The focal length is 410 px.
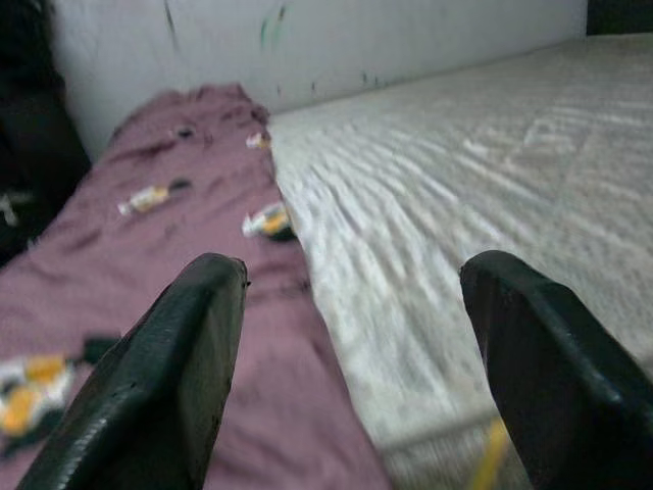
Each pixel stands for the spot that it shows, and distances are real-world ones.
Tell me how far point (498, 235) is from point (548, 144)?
292 mm

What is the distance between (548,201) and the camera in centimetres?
47.7

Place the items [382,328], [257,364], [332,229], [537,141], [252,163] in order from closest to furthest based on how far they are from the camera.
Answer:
[257,364] → [382,328] → [332,229] → [537,141] → [252,163]

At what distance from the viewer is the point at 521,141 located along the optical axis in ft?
2.200

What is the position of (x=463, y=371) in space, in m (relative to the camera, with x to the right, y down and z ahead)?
(0.097, 0.090, 0.292)

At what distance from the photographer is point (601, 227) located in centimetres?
40.8

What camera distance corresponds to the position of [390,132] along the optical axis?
897 mm

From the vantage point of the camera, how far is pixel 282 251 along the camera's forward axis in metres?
0.466

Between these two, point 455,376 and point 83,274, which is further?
point 83,274

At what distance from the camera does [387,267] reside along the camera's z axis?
43.2 cm

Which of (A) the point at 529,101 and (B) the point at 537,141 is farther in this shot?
(A) the point at 529,101

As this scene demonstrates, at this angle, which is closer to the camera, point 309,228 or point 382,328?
point 382,328

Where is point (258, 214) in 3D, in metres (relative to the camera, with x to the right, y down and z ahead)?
(-0.095, -0.039, 0.589)

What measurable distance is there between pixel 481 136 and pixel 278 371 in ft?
2.067

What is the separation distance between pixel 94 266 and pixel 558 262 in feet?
1.812

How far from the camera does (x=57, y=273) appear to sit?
56.2cm

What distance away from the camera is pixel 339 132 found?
100.4 cm

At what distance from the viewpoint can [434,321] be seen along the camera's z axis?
1.130 feet

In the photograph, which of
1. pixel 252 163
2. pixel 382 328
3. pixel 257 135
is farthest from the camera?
pixel 257 135

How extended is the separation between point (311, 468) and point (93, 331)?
282 mm

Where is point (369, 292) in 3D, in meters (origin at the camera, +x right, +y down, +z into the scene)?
(0.042, 0.048, 0.400)

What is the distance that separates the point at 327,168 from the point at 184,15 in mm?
881

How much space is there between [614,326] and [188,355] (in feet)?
1.082
